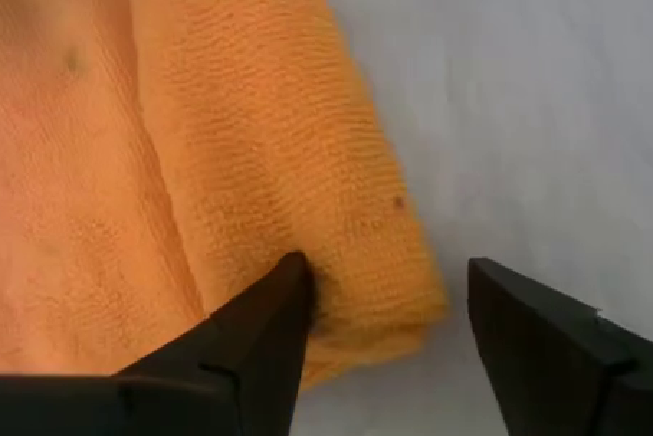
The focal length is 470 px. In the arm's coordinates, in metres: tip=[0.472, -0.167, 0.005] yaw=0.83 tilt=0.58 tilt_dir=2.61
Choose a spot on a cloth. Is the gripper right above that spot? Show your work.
Cloth: at (134, 141)
Where the gripper would land: (390, 287)
Error right in the image ≈ -0.068 m
Error up in the image ≈ 0.039 m
Image right, in the arm's axes = (cos(yaw), sin(yaw)) = (cos(0.83), sin(0.83)) = (0.675, 0.738)
Image up, in the arm's axes = (-sin(yaw), cos(yaw)) = (-0.738, 0.675)
Move = error right · image right + error up · image up = -0.068 · (0.675, 0.738) + 0.039 · (-0.738, 0.675) = (-0.075, -0.024) m
Target = tip + move = (0.472, -0.167) + (-0.075, -0.024) = (0.397, -0.191) m
Length of the move = √((-0.075)² + (-0.024)²) = 0.079 m
Lined up (within 0.02 m)? 0.079 ≥ 0.02, so no
